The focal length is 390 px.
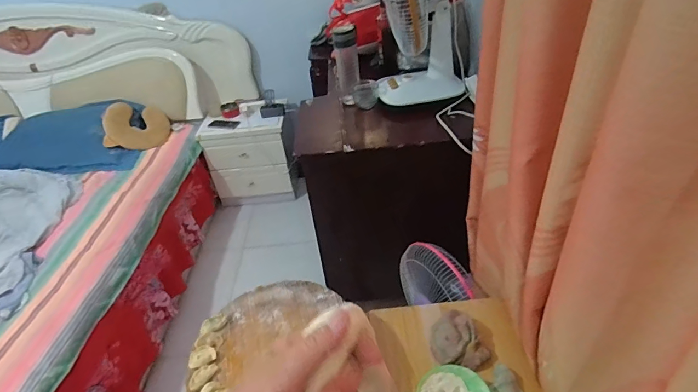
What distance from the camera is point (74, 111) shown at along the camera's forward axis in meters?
2.08

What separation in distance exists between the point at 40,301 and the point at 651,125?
5.173 ft

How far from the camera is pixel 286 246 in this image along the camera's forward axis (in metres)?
1.92

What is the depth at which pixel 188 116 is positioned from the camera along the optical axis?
2185mm

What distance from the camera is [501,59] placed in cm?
76.4

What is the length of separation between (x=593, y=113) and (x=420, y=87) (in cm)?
87.0

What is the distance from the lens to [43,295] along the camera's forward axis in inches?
49.33

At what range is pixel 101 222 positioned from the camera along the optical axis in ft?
4.97

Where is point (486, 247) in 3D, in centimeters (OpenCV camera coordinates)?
(36.1, 13.6, 103.5)

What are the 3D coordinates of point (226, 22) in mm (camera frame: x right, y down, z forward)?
(-673, -949, 2151)

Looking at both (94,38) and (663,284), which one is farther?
(94,38)

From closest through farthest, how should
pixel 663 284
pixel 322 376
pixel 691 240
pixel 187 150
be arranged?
pixel 322 376 < pixel 691 240 < pixel 663 284 < pixel 187 150

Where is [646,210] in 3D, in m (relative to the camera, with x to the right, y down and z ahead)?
(0.339, 0.017, 0.448)

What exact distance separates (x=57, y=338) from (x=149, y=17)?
1.70 meters

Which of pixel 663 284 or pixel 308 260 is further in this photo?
pixel 308 260

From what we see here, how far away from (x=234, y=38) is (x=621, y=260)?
2185 mm

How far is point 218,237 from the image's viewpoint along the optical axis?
2.04 m

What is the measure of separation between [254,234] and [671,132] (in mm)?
1838

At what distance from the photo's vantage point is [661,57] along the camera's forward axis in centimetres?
38.6

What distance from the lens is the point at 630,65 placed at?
414mm

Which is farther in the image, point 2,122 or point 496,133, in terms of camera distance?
point 2,122

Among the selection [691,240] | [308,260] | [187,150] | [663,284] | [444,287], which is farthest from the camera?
[187,150]

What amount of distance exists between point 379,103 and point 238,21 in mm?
1237
